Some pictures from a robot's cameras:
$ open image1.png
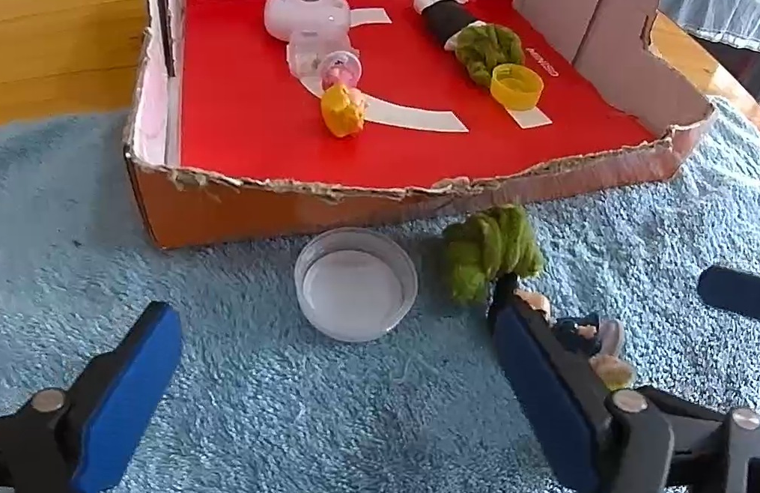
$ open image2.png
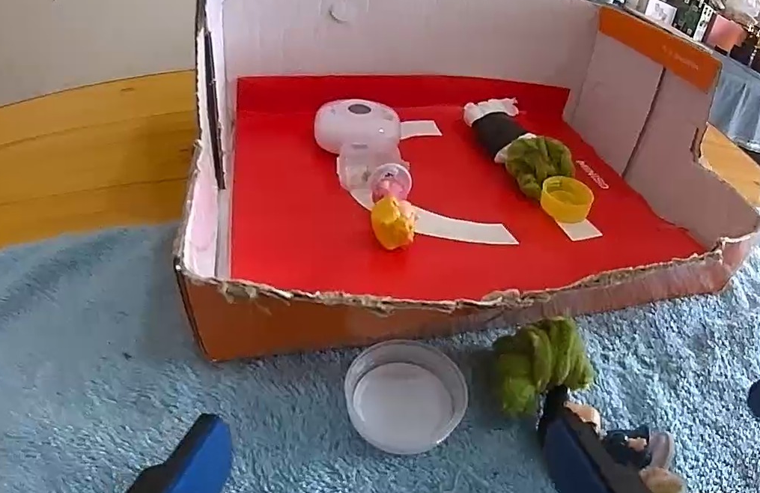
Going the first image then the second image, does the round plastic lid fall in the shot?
yes
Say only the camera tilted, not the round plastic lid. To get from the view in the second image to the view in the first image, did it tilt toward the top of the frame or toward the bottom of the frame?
toward the bottom of the frame
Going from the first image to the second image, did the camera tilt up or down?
up
